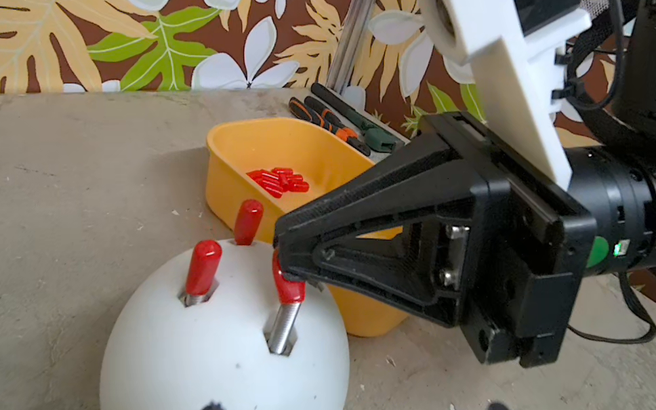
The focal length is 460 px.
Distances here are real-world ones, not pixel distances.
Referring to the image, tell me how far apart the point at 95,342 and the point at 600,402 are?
0.41 m

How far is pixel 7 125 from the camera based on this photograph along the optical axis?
17.66 inches

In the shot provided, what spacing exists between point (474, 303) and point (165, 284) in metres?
0.13

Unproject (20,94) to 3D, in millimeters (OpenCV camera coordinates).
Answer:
(-322, -111, 500)

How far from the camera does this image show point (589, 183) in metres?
0.18

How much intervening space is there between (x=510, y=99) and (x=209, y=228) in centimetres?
32.0

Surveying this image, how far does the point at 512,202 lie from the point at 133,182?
0.37m

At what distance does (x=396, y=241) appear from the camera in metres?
0.22

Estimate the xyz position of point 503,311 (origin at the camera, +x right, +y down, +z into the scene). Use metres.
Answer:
(0.066, 0.037, 0.169)

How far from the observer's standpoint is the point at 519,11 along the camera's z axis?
13.9 cm

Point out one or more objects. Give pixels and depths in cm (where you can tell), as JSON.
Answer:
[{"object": "white dome", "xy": [220, 379], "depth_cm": 18.2}, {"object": "yellow tray", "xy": [242, 168]}]

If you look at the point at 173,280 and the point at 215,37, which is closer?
the point at 173,280

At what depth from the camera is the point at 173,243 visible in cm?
39.1

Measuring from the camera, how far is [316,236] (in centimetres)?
17.9

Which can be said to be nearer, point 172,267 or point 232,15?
point 172,267

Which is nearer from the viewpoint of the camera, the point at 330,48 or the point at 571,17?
the point at 571,17

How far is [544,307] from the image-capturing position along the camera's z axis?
158 mm

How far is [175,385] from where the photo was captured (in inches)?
7.26
